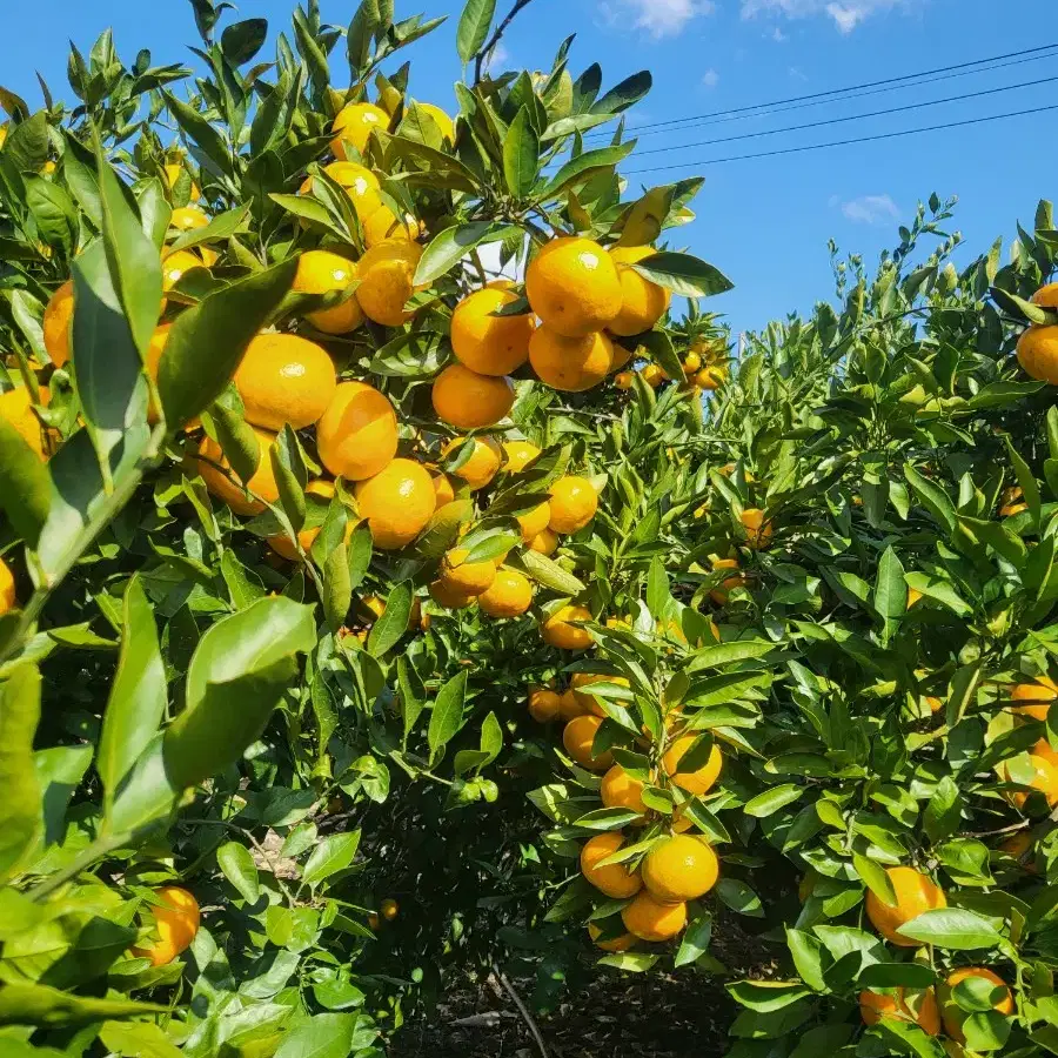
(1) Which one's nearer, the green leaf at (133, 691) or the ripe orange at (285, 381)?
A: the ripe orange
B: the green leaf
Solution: B
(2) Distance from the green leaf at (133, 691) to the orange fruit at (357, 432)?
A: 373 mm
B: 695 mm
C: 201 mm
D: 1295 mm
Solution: A
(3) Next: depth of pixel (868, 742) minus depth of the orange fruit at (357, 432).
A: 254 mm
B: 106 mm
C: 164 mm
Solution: C
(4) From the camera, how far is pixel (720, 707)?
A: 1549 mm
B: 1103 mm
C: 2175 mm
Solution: B
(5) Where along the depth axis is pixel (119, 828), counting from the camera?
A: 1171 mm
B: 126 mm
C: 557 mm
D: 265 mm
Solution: C
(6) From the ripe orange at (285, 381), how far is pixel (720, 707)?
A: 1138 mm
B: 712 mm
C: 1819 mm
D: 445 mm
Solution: D
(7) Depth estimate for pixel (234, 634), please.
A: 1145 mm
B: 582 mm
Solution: B
